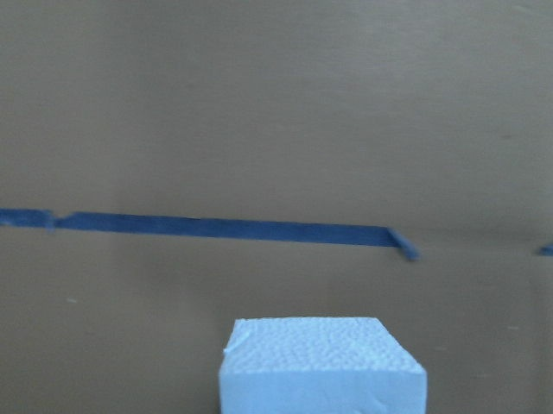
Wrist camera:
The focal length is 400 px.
What's the range from the camera to the spot at (12, 26)?
1) 119 millimetres 2) 749 millimetres 3) 405 millimetres 4) 219 millimetres
Answer: 4) 219 millimetres
Camera distance of the spot at (32, 310)?
1) 96 millimetres 2) 211 millimetres
Answer: 2) 211 millimetres
Let me check the distance from the spot at (460, 293) to the spot at (32, 310).
1) 222 millimetres 2) 24 millimetres 3) 105 millimetres 4) 50 millimetres
Answer: 1) 222 millimetres
